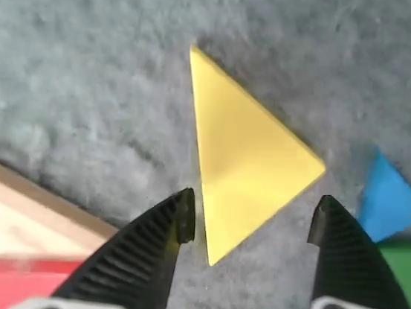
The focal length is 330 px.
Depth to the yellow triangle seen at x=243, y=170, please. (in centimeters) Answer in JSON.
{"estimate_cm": 13.6}
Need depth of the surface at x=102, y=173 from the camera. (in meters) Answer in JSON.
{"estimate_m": 0.145}
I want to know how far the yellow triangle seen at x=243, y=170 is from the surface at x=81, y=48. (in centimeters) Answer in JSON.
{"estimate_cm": 7.6}
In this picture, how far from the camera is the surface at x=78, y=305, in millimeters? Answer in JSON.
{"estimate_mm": 75}
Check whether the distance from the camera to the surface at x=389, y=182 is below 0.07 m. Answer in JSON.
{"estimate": false}
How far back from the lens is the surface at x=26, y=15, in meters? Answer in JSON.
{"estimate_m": 0.120}
